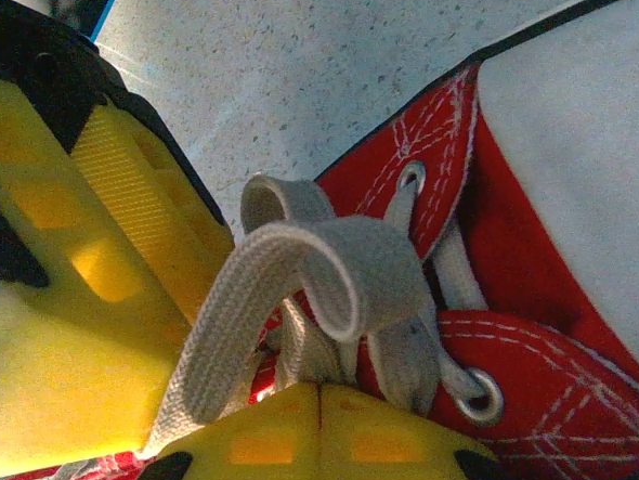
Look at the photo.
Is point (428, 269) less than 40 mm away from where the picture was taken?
No.
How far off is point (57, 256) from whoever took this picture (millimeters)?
61
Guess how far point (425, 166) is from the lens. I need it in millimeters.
85
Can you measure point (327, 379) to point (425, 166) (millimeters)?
48
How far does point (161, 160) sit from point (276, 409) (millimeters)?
66
